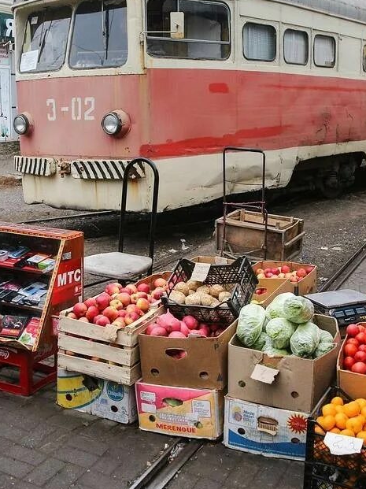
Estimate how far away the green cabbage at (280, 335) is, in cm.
368.4
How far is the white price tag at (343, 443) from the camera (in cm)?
295.7
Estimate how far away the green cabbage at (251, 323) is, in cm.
377.5
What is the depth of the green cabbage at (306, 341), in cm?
362.5
